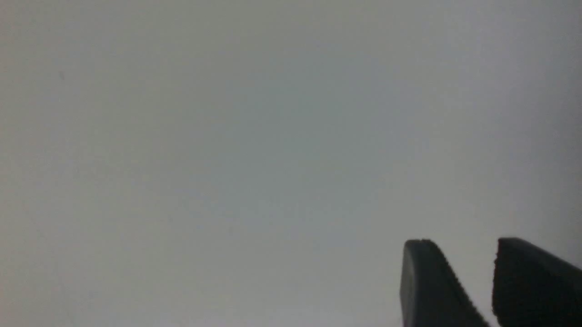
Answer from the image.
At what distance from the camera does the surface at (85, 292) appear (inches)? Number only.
22.8

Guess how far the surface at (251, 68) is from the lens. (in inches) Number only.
20.5

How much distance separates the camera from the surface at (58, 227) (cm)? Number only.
56.3

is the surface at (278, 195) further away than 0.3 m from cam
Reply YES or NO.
YES.

